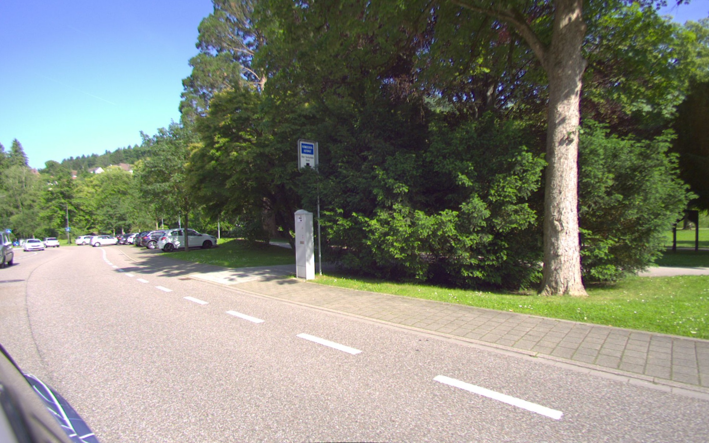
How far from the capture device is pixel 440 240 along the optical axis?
25.7 ft

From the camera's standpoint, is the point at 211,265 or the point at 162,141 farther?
the point at 162,141

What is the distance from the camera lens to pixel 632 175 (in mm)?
7298

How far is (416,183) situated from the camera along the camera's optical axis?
8.52m

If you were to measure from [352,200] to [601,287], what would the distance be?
237 inches

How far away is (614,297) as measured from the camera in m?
6.80

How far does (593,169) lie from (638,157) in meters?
0.89

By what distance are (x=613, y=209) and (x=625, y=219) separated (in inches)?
12.5

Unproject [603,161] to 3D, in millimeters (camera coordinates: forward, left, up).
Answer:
(7572, -5221, 1184)

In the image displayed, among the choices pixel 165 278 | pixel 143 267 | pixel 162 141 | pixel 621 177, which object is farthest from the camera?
pixel 162 141

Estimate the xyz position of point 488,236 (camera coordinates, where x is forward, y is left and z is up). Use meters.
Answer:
(7.72, -2.92, -0.33)

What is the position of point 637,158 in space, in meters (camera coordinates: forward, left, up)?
(7.37, -5.76, 1.21)

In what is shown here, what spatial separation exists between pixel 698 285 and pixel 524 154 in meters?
4.33

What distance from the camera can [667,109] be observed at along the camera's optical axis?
25.5 ft

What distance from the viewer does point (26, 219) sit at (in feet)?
243

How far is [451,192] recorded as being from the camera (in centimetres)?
898

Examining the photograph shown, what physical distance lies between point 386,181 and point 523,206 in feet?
9.34

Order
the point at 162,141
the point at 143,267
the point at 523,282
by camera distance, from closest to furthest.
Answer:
the point at 523,282 → the point at 143,267 → the point at 162,141

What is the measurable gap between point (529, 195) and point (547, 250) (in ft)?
3.69

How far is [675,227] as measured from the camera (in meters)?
7.22

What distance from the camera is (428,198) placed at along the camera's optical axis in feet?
28.1

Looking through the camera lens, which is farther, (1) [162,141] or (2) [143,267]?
(1) [162,141]

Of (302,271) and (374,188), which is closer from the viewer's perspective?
(374,188)
